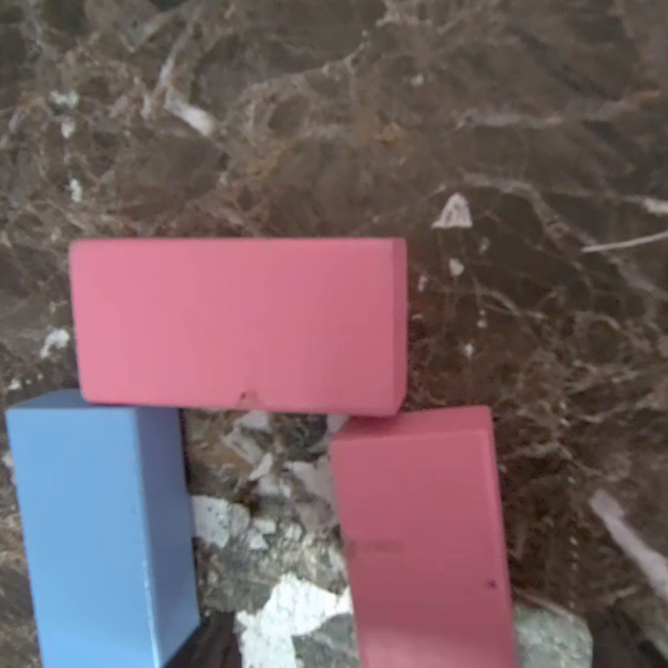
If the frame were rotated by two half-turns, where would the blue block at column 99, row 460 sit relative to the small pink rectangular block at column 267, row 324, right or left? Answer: left
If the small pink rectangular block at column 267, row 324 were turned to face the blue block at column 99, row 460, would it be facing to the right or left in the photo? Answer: left
